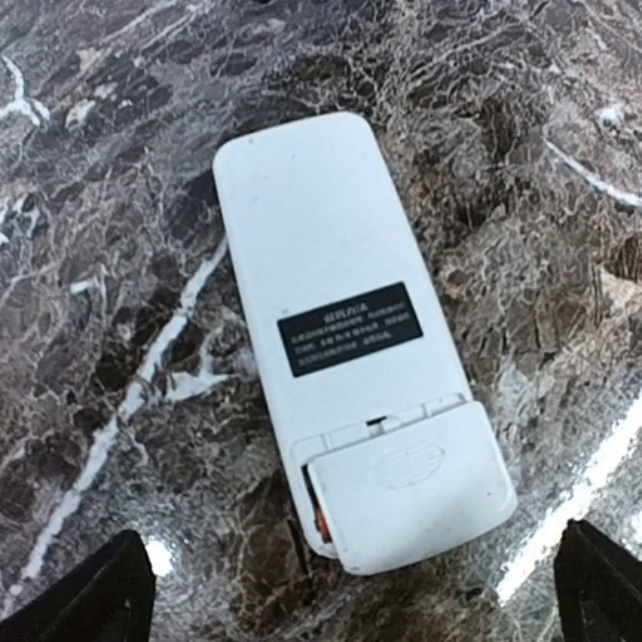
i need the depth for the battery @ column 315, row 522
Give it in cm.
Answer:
12.1 cm.
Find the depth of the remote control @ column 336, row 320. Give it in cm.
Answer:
13.9 cm.
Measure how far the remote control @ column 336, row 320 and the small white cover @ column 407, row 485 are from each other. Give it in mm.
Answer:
48 mm.
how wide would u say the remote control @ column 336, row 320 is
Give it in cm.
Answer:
5.2 cm.
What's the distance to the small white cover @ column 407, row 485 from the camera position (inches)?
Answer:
4.8 in.
